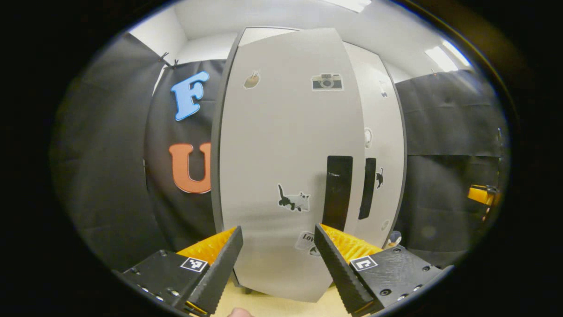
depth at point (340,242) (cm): 9.7
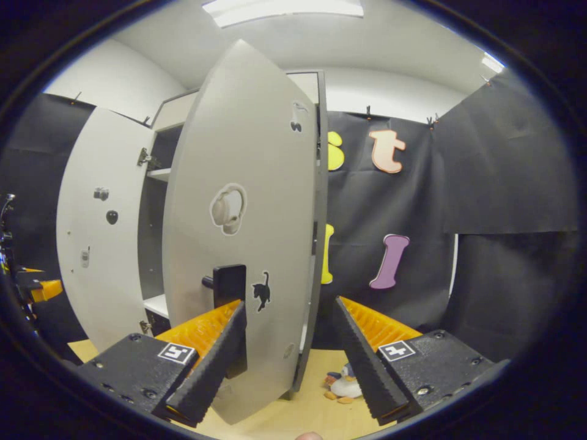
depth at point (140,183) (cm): 41.8
